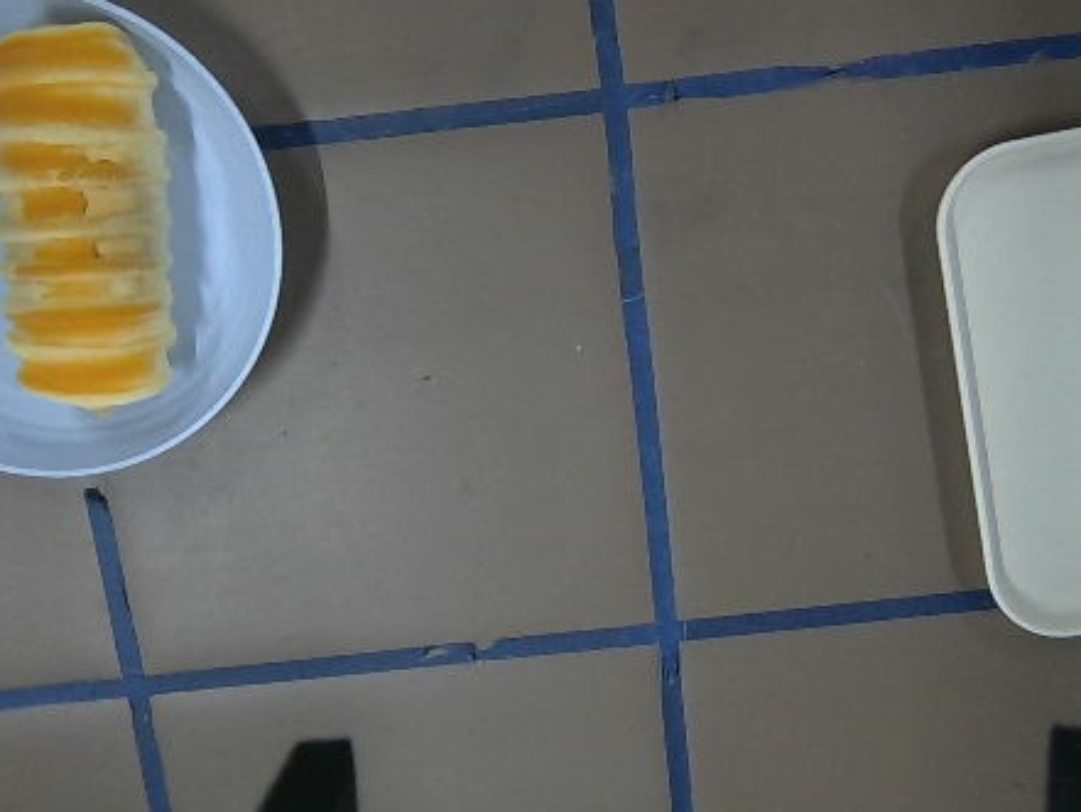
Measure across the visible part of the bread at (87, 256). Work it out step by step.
Physical size ~ 14.9 cm
Opposite edges: (56, 25), (108, 407)
Size in pixels = sqrt((108 - 56)**2 + (407 - 25)**2) = 386 px
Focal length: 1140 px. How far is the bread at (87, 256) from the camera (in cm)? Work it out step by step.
Depth = focal length * physical size / size in pixels = 1140 * 14.9 / 386 = 44.0 cm
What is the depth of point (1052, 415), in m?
0.495
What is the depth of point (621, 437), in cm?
50.3
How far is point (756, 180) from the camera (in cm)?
47.9
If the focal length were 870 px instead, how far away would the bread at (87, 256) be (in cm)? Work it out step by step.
Depth = focal length * physical size / size in pixels = 870 * 14.9 / 386 = 33.6 cm
